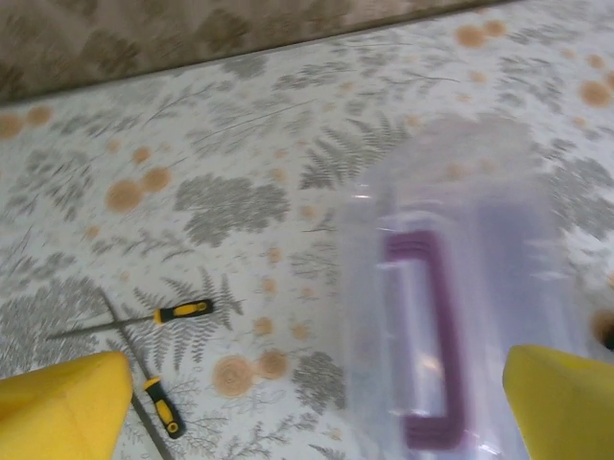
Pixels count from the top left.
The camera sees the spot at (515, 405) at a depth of 9.0 centimetres.
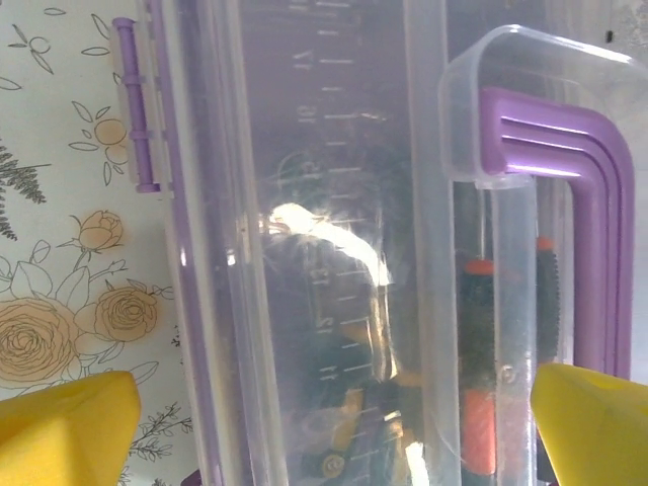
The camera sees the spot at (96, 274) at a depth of 17.8 centimetres.
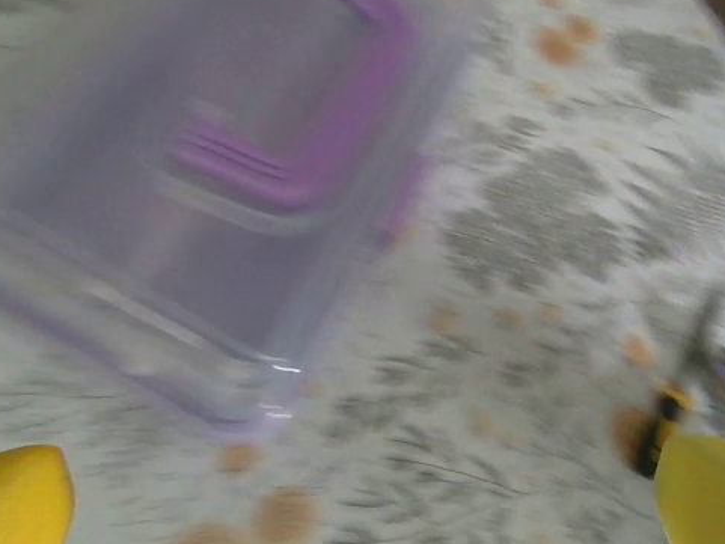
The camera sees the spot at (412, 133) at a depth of 39.6 centimetres.
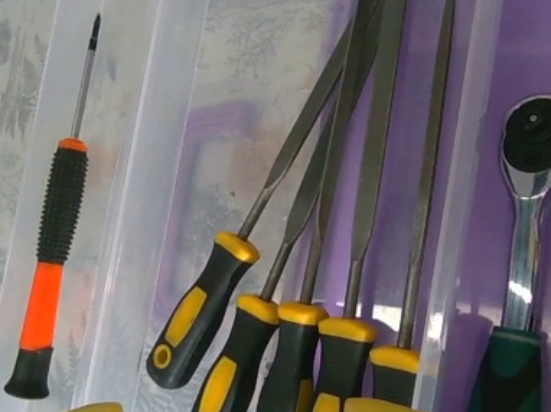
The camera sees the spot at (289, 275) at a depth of 18.9 centimetres.
